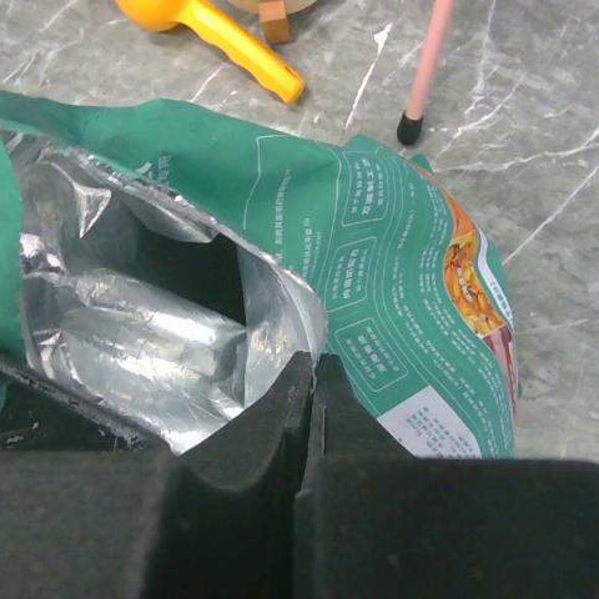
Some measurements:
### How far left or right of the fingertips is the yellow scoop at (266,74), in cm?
Left 5.3 cm.

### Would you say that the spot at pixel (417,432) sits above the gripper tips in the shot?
No.

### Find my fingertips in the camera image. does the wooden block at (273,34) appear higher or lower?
Higher.

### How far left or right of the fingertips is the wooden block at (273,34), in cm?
Left 4.8 cm.

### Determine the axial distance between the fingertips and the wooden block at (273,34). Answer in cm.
37.1 cm.

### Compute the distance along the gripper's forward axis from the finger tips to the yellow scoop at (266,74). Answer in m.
0.341 m.

